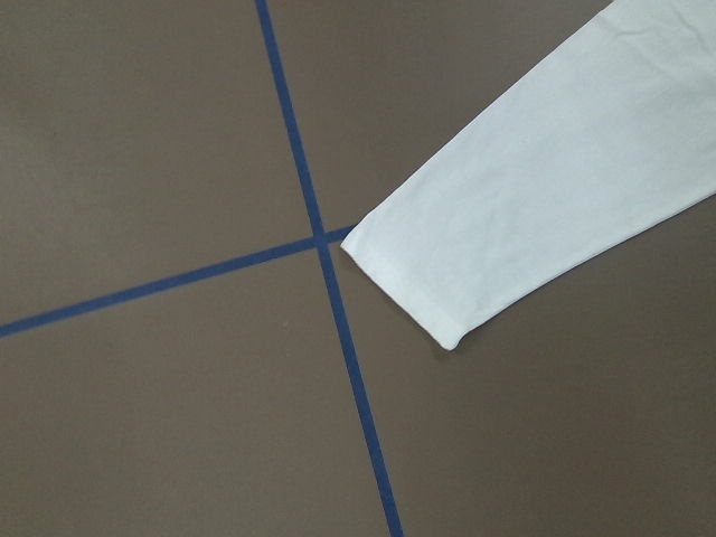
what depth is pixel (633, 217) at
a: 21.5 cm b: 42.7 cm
b
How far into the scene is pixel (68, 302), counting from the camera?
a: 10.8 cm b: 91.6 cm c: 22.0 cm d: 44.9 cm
d
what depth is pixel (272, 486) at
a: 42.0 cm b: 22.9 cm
a
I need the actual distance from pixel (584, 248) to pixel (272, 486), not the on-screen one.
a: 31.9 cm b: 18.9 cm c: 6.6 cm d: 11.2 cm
a
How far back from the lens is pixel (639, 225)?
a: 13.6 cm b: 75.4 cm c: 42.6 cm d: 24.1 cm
c
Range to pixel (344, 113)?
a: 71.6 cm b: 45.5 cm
b
